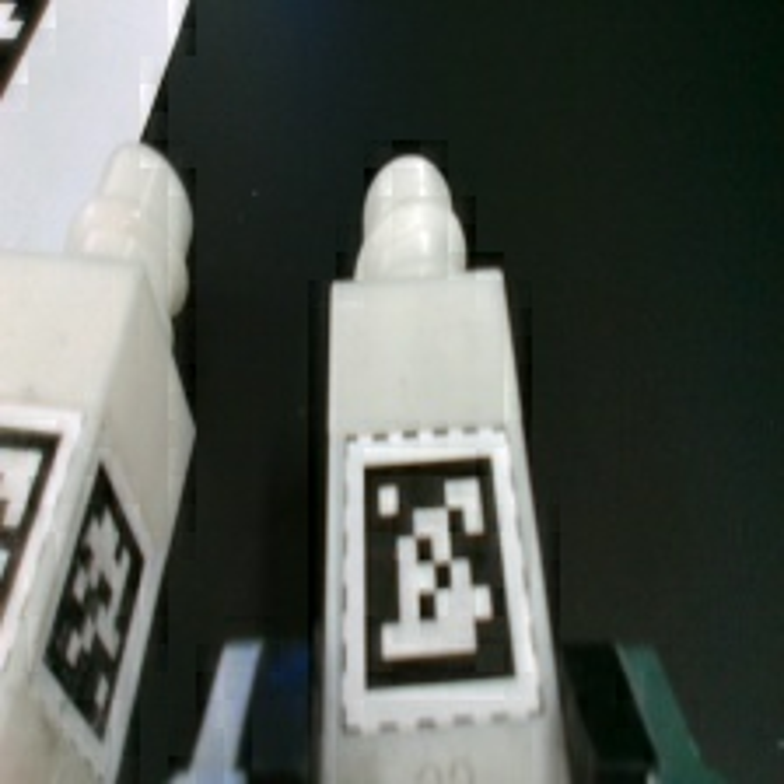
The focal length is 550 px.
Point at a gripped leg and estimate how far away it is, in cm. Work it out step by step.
Location: (435, 456)
Opposite edges: (327, 469), (526, 469)
Size in the image = 526 - 327 = 199 px
True size ~ 2.9 cm
Depth = focal length * true size / size in the image = 550 * 2.9 / 199 = 8.0 cm
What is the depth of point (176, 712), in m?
0.10
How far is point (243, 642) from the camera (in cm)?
10.8
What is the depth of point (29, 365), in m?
0.09
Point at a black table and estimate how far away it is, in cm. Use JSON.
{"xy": [631, 211], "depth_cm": 15.0}
